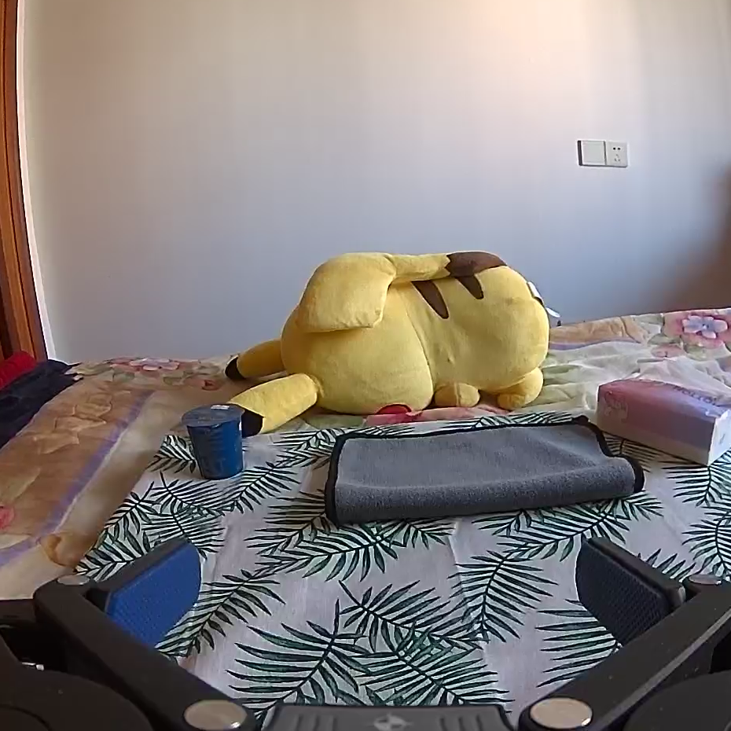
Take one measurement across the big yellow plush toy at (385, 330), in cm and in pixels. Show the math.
True size ≈ 21.4 cm
Edges: (379, 254), (392, 403)
Size in pixels = √((392 - 379)² + (403 - 254)²) = 150 px
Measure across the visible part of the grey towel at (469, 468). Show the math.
True size ≈ 28.9 cm
Edges: (328, 480), (618, 457)
Size in pixels = √((618 - 328)² + (480 - 457)²) = 291 px
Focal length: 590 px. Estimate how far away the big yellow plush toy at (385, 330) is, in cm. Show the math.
Distance from the camera = focal length × true size / size in pixels = 590 × 21.4 / 150 = 84.2 cm
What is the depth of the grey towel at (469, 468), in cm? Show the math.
Distance from the camera = focal length × true size / size in pixels = 590 × 28.9 / 291 = 58.6 cm
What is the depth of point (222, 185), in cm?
169.4
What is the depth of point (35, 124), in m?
1.56
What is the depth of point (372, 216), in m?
1.75
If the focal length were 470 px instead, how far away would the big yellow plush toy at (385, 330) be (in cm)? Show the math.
Distance from the camera = focal length × true size / size in pixels = 470 × 21.4 / 150 = 67.1 cm
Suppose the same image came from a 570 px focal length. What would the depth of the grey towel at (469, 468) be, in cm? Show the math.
Distance from the camera = focal length × true size / size in pixels = 570 × 28.9 / 291 = 56.6 cm
